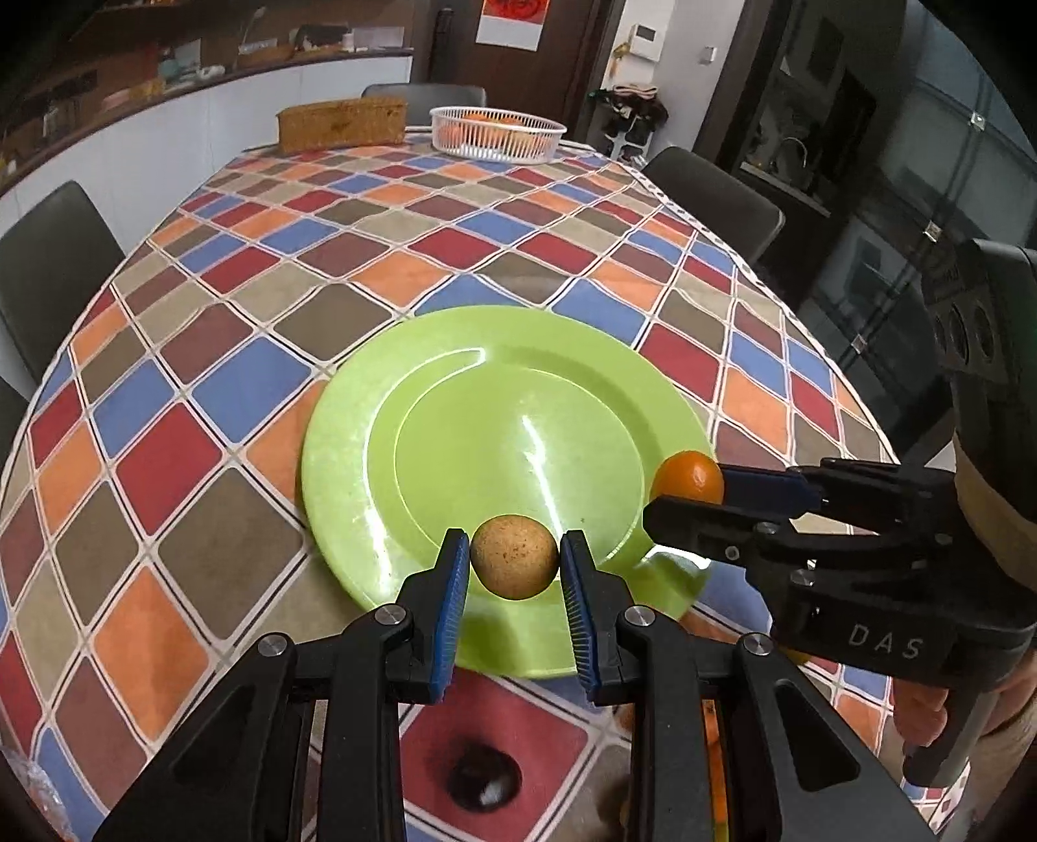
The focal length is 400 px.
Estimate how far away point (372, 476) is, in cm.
17.7
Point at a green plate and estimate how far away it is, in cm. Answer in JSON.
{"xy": [454, 402], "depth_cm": 21.9}
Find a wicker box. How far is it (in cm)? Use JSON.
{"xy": [342, 124], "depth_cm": 51.1}
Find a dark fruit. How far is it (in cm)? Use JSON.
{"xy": [483, 774], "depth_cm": 10.4}
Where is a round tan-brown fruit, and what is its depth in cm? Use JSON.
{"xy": [514, 556], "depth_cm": 11.3}
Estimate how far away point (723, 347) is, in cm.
32.6
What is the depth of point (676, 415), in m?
0.229
